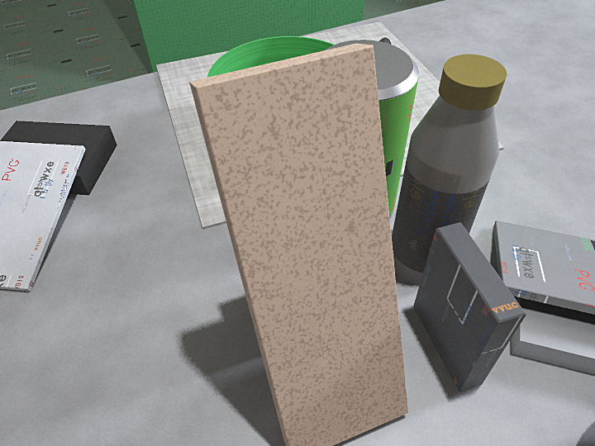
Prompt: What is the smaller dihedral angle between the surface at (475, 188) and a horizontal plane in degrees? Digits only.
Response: 89

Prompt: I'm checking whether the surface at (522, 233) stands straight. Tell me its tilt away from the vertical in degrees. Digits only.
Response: 72

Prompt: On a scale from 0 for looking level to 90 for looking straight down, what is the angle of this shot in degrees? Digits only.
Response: 49

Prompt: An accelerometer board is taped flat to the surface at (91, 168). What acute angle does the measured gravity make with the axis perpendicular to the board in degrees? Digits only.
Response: 90

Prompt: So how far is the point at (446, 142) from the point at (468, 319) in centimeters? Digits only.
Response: 9

